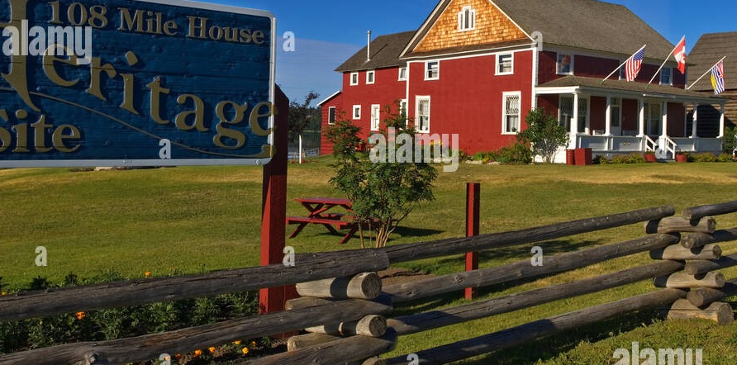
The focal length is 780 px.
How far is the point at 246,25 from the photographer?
727 centimetres

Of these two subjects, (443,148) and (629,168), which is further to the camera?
(443,148)

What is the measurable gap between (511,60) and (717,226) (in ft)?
64.6

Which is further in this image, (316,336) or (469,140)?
(469,140)

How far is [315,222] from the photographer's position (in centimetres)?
1400

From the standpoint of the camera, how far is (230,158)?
7245mm

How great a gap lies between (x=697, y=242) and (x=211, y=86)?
4.87m

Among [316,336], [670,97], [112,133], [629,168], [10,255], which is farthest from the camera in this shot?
[670,97]

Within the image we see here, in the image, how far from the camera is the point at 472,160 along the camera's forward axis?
111 feet

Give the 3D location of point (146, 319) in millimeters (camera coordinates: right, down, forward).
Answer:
(-2223, 1383, 7958)

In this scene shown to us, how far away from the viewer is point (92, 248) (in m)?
14.6

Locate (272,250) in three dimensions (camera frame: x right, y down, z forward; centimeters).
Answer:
(-92, 66, 754)

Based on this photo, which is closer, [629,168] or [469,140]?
[629,168]

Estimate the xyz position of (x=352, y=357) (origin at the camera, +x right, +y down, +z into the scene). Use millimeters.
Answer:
(-107, 1178, 5253)

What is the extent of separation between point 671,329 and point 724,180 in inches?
700

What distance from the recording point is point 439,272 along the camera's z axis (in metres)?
11.4

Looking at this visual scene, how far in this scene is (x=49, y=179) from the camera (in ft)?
89.2

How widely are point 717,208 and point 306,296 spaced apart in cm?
462

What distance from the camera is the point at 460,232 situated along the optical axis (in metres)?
14.8

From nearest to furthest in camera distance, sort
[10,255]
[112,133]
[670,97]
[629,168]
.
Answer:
[112,133], [10,255], [629,168], [670,97]

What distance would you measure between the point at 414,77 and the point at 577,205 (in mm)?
22112

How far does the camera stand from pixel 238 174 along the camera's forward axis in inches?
1108

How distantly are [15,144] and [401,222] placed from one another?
10.7 meters
